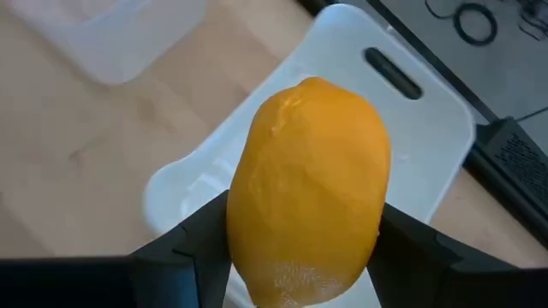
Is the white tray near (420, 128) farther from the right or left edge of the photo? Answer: left
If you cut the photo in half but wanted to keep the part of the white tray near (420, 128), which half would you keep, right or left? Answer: right
